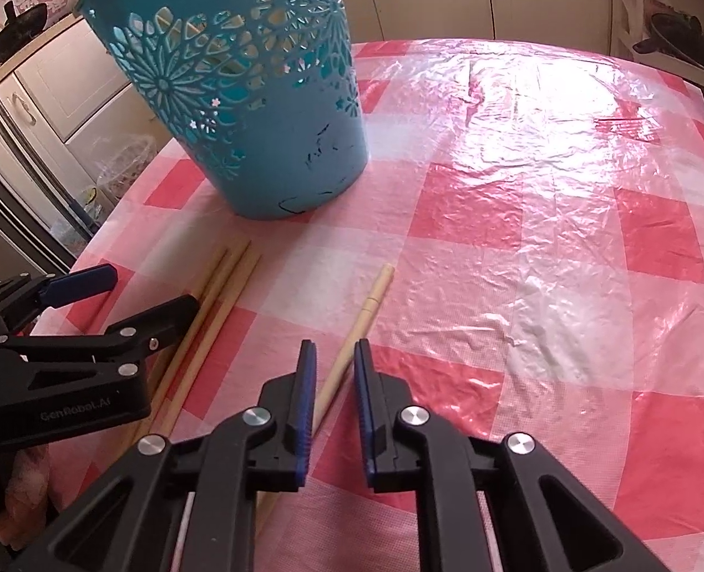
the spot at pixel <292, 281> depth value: 16.3 centimetres.
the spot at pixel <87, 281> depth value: 16.9 centimetres.
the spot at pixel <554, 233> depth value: 14.0 centimetres.
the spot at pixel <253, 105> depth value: 12.6 centimetres.
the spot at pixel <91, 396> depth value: 8.4 centimetres.
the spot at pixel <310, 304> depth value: 15.2 centimetres.
